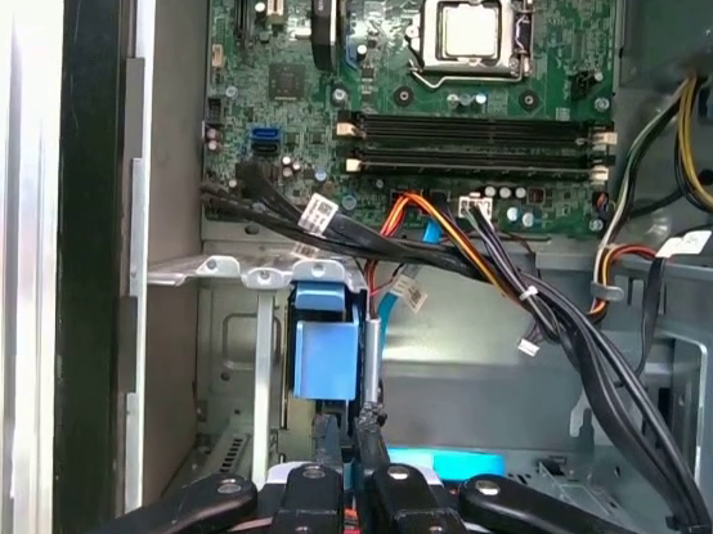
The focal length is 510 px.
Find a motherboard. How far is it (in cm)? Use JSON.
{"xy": [431, 58], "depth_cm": 30.1}
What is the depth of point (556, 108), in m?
0.303
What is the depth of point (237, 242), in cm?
32.3
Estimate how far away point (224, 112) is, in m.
0.306
